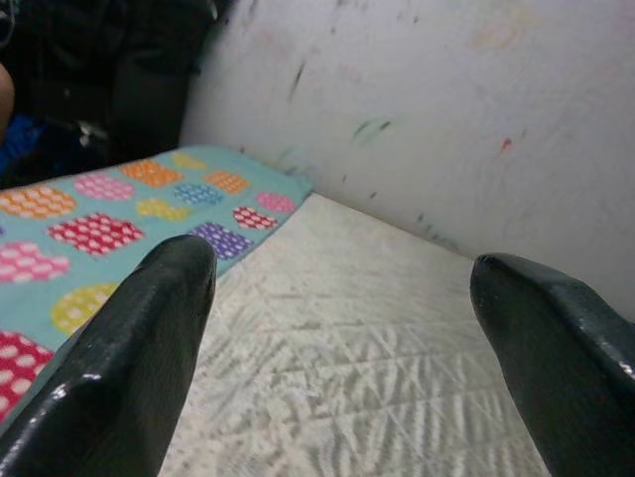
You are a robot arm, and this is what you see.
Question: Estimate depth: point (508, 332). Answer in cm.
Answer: 8.6 centimetres.

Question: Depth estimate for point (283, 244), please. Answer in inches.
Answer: 38.3 inches.

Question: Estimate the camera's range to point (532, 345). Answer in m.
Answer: 0.077 metres.

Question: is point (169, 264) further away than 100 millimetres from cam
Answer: No.

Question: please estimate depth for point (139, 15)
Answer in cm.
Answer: 103.1 centimetres.

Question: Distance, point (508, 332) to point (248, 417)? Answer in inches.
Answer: 19.5 inches.

